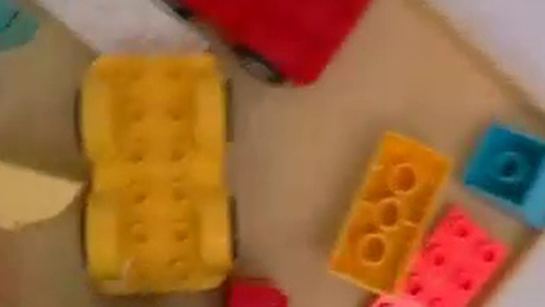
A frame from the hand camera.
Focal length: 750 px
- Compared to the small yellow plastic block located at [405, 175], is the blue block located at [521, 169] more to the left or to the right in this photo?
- right
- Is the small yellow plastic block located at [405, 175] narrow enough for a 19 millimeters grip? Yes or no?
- no
